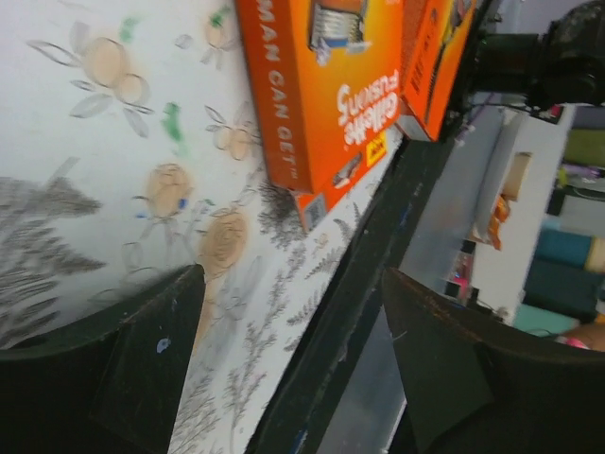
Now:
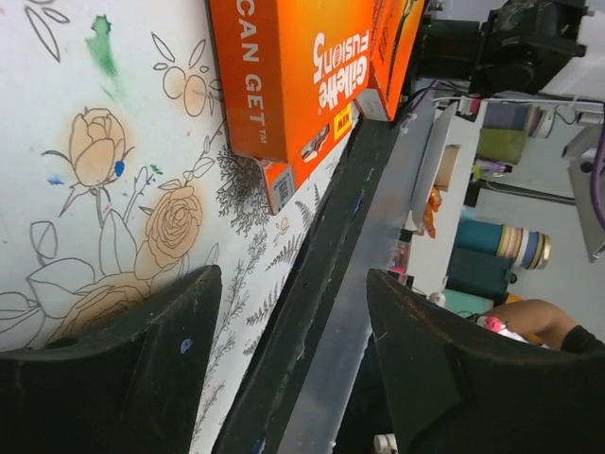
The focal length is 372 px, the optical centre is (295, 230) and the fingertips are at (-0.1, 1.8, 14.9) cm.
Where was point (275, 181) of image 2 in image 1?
[306, 206]
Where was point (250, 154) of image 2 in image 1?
[285, 186]
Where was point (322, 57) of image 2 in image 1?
[347, 103]
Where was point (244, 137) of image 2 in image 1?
[279, 173]
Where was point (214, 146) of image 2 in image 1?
[255, 180]
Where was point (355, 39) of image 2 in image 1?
[383, 80]
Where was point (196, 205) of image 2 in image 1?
[241, 227]
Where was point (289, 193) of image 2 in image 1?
[321, 215]
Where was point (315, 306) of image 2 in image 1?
[358, 313]
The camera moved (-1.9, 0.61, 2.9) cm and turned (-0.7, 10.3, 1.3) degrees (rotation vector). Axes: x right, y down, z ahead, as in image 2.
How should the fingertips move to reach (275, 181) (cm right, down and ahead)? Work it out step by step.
In image 1: (306, 206)
Lens distortion: small
With the camera's turn undone = (306, 206) rotated by (0.7, -10.3, -1.3) degrees = (238, 202)
Parallax in x = 238 - 275 = -37 px
Pixels from centre = 238 - 295 = -57 px
Depth = (focal length * move right - pixels from centre * move ahead) / parallax = (372 * (-1.9) - (-57) * 2.9) / (-37) = (-706.8 - (-165.3)) / (-37) = -541.5 / (-37) = 14.6 cm
Right of the camera = (x - centre x) * depth / focal length = (275 - 295) * 14.6 / 372 = -0.8 cm
Down from the camera = (y - centre y) * depth / focal length = (181 - 230) * 14.6 / 372 = -1.9 cm
Offset = (right, down, depth) - fingertips = (-0.8, -1.9, 14.6) - (-0.1, 1.8, 14.9) = (-0.7, -3.7, -0.3) cm
Between the fingers? no
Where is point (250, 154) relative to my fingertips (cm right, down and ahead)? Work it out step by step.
In image 1: (285, 186)
Lens distortion: small
With the camera's turn undone = (285, 186) rotated by (0.7, -10.3, -1.3) degrees = (216, 181)
Parallax in x = 216 - 250 = -34 px
Pixels from centre = 216 - 295 = -79 px
Depth = (focal length * move right - pixels from centre * move ahead) / parallax = (372 * (-1.9) - (-79) * 2.9) / (-34) = (-706.8 - (-229.1)) / (-34) = -477.7 / (-34) = 14.0 cm
Right of the camera = (x - centre x) * depth / focal length = (250 - 295) * 14.0 / 372 = -1.7 cm
Down from the camera = (y - centre y) * depth / focal length = (154 - 230) * 14.0 / 372 = -2.9 cm
Offset = (right, down, depth) - fingertips = (-1.7, -2.9, 14.0) - (-0.1, 1.8, 14.9) = (-1.6, -4.7, -0.9) cm
Between the fingers? no
